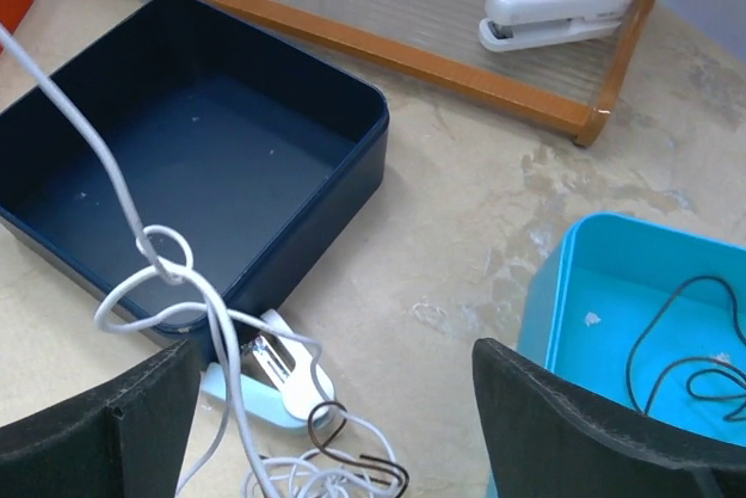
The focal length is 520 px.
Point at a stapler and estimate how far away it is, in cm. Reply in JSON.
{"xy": [522, 24], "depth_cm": 35.2}
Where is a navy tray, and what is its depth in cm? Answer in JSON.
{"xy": [240, 125], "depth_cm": 36.3}
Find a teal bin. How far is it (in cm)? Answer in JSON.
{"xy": [623, 262], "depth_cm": 29.2}
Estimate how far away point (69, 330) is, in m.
0.299
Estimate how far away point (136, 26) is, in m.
0.334
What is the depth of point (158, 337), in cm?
25.5
